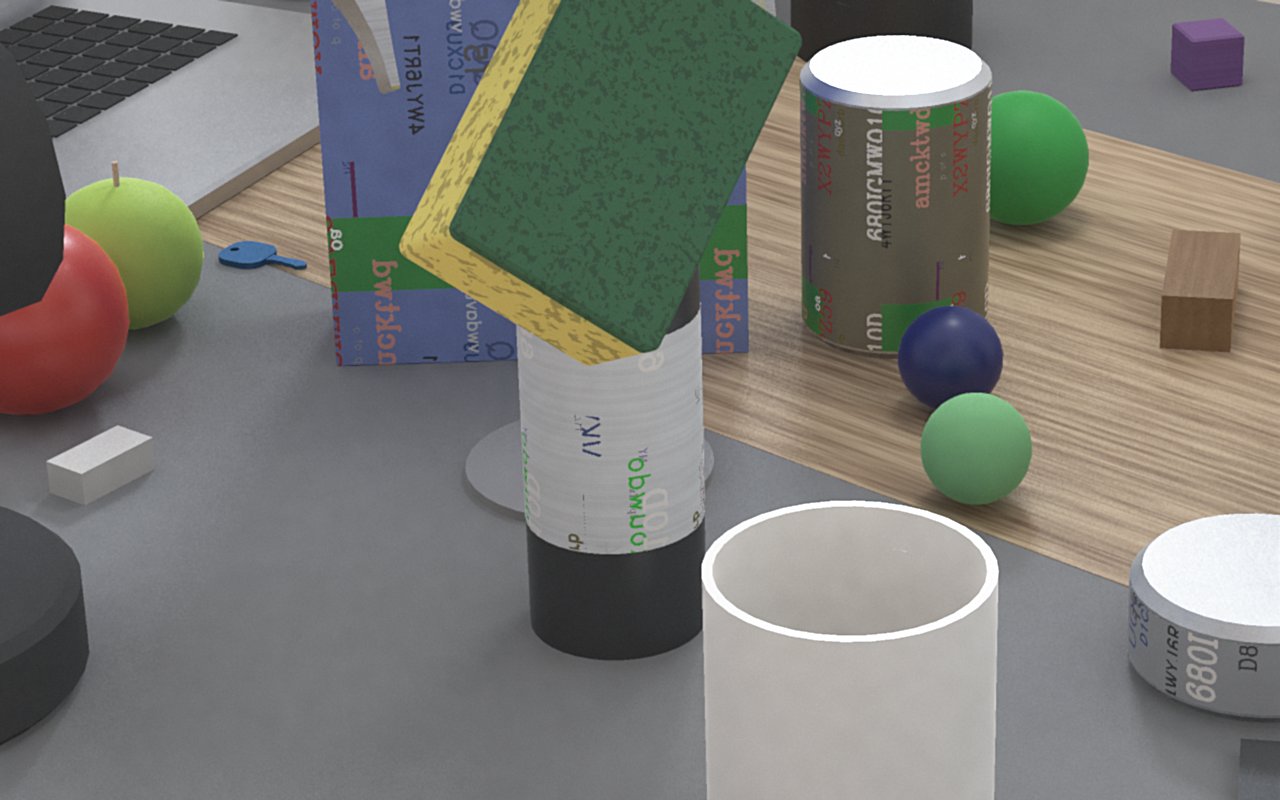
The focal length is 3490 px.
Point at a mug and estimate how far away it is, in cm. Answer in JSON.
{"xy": [850, 688], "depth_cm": 98.8}
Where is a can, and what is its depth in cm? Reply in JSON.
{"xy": [892, 188], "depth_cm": 133.0}
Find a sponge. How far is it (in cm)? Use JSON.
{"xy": [600, 164], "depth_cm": 78.9}
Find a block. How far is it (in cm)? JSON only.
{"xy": [1207, 54], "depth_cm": 161.7}
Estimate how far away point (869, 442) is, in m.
1.299
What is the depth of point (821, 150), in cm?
133.9
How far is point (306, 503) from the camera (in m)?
1.267
